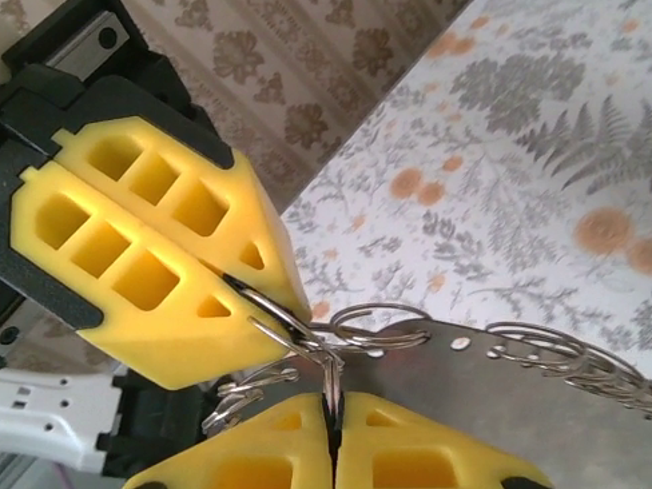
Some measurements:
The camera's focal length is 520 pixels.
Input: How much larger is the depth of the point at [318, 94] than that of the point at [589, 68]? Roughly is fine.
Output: 23 cm
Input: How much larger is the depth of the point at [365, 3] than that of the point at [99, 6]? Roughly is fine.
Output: 55 cm
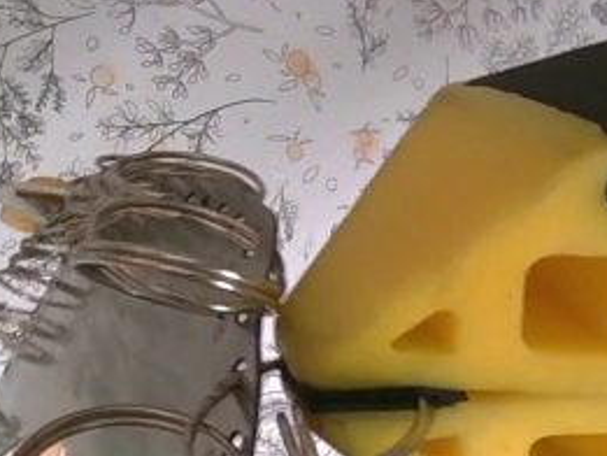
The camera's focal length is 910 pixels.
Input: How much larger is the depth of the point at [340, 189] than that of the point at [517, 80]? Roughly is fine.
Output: 31 cm
